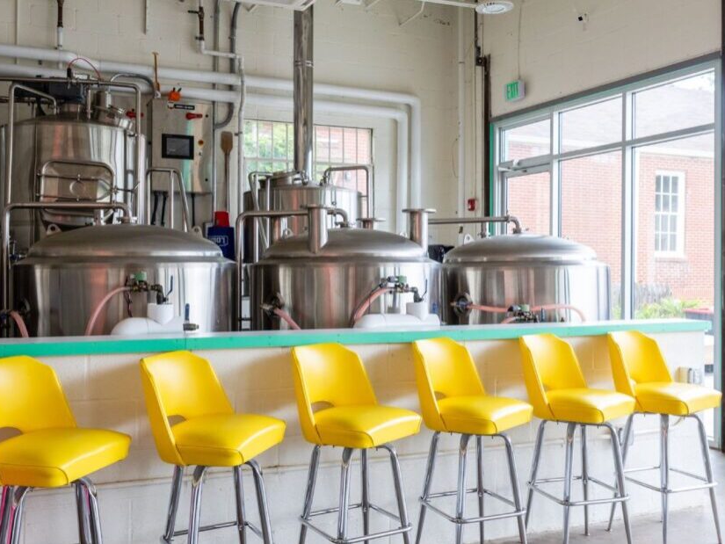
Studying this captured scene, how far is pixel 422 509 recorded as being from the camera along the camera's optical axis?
2.80 metres

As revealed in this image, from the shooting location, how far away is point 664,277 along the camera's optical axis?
5388 mm

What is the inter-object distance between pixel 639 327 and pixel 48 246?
9.35 feet

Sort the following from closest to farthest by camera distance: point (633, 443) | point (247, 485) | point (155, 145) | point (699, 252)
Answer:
point (247, 485)
point (633, 443)
point (699, 252)
point (155, 145)

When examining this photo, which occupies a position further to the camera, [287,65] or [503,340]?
[287,65]

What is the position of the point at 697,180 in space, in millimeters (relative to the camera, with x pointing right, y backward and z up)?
(2230, -5049, 609)

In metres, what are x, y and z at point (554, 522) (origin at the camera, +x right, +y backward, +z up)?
(0.82, -3.21, -1.06)

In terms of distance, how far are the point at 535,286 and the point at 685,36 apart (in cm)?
211

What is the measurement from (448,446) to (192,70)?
14.4 feet

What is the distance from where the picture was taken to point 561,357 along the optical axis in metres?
3.08

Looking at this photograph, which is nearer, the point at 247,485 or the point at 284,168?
the point at 247,485

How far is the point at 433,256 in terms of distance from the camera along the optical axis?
616 centimetres

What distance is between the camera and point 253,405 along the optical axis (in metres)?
2.69

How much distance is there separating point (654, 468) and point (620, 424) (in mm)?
250

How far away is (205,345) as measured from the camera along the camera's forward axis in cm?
258

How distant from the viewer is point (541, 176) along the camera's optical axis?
6.74 meters

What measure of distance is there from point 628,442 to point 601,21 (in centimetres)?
370

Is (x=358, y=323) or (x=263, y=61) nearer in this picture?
(x=358, y=323)

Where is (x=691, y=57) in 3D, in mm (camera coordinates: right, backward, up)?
(2146, -4950, 1401)

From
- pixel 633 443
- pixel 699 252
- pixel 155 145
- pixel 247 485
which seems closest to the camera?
pixel 247 485

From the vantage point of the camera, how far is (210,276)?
3865mm

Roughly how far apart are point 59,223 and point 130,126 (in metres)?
0.95

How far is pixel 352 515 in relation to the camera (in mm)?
2865
